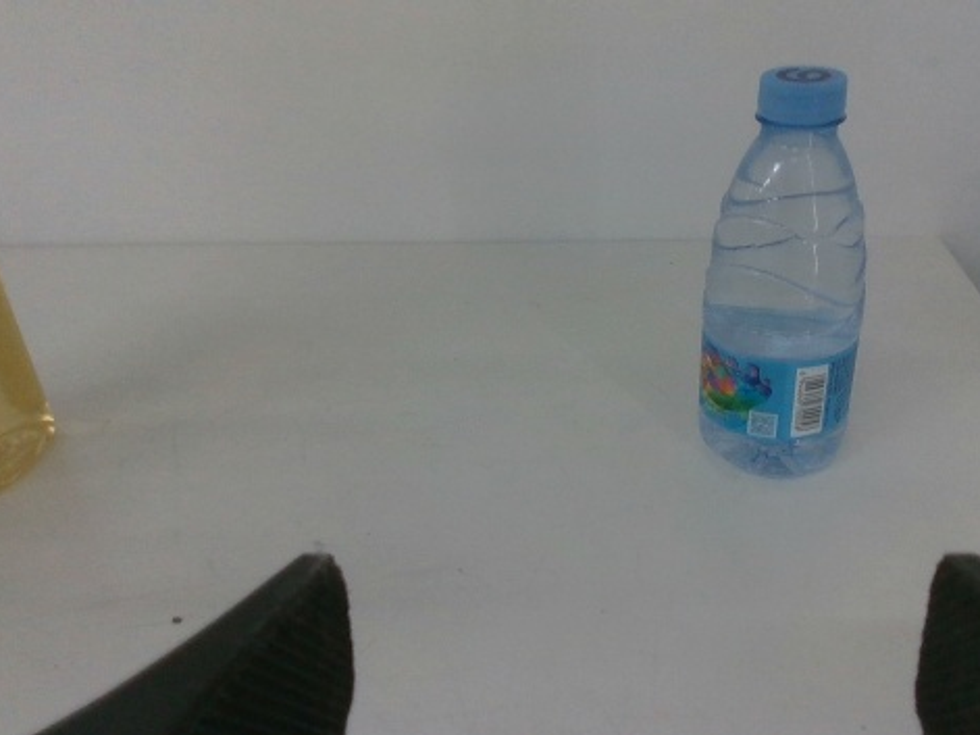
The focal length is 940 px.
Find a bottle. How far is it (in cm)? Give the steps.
Location: (783, 298)
Opposite edges: (766, 475), (807, 67)
Size in pixels = √((807 − 766)² + (475 − 67)²) = 410 px
Real size ≈ 16.2 cm
Depth = focal length × real size ÷ size in pixels = 940 × 16.2 ÷ 410 = 37.1 cm
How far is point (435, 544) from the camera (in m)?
0.373
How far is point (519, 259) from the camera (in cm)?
61.8
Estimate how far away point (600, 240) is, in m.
0.636
